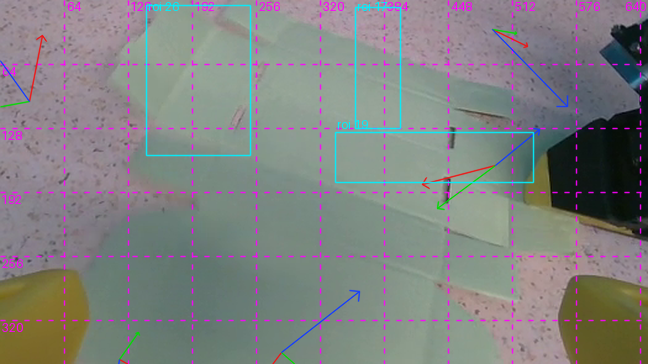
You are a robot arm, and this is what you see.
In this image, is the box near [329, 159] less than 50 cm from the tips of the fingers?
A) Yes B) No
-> A
